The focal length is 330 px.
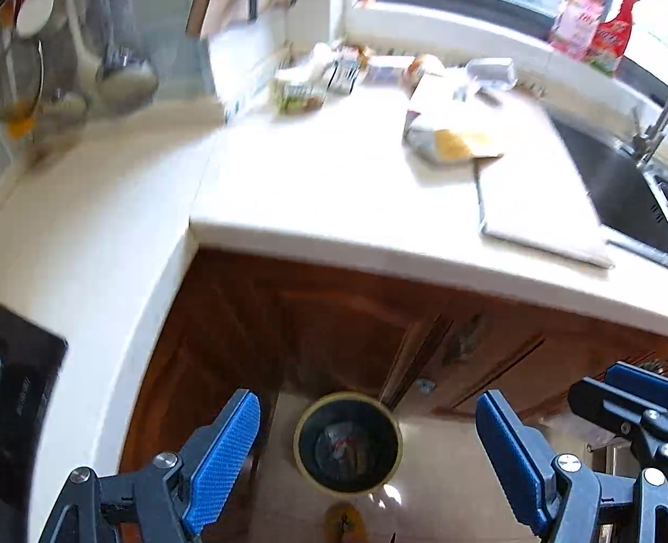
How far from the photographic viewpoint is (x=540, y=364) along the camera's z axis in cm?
44.6

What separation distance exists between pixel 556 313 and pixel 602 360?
20.4 cm

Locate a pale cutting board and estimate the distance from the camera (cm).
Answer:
[537,208], 30.8 cm

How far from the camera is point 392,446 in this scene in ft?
2.24

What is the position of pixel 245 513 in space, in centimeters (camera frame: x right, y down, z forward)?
(-24.5, 60.7, 65.7)

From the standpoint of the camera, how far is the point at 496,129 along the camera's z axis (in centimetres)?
40.6

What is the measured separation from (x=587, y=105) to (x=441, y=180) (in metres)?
0.59

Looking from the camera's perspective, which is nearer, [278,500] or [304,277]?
[304,277]

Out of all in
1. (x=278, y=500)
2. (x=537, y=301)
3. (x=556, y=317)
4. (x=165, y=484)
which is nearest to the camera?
(x=165, y=484)

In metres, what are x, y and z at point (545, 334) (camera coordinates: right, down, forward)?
(0.283, 0.079, 0.372)

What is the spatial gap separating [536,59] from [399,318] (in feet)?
2.12

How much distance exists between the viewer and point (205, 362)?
1.415 ft

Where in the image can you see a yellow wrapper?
[454, 144]

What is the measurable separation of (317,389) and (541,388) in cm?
53.7

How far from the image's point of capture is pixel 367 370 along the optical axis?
0.58m

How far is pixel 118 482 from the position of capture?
61 mm

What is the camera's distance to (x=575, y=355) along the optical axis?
39.3cm

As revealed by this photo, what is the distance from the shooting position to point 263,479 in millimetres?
778

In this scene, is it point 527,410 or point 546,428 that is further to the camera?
point 546,428

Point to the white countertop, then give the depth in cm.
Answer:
(339, 187), 32.9 cm

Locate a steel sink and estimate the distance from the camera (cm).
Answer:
[622,192], 51.7 cm

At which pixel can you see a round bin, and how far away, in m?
(298, 446), 0.657 m
